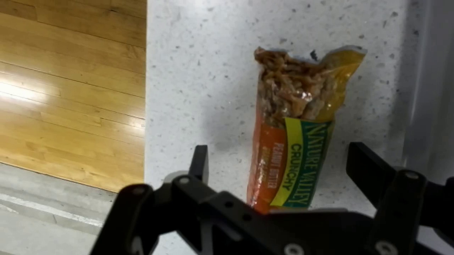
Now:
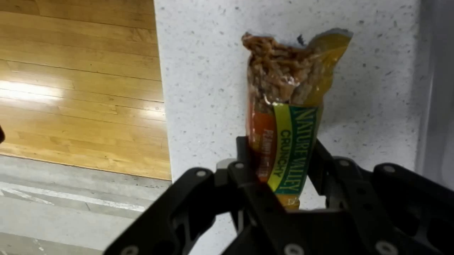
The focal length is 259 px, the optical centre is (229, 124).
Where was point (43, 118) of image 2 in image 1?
[22, 122]
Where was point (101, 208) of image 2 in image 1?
[69, 222]
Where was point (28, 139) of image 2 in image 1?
[2, 141]
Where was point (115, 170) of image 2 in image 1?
[89, 184]
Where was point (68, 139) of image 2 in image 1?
[45, 146]
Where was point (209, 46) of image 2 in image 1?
[194, 105]
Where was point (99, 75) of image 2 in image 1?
[88, 86]
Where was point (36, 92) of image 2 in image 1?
[20, 95]
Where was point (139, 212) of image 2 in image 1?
hidden
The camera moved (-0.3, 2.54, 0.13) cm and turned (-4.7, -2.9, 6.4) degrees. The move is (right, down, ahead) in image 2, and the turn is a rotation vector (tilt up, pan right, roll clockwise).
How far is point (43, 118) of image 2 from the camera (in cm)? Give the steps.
Match in image 1: (22, 122)
Lens distortion: small
With the camera's turn undone = (22, 122) rotated by (4.7, 2.9, -6.4) degrees = (42, 123)
Parallax in y = 123 - 118 = 5 px, too small to triangulate
Depth ≈ 148.6 cm
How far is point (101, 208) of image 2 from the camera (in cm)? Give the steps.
Match in image 1: (69, 222)
Lens distortion: small
With the camera's turn undone = (69, 222) rotated by (4.7, 2.9, -6.4) degrees = (101, 211)
Parallax in y = 211 - 208 = 3 px, too small to triangulate
Depth ≈ 198.4 cm
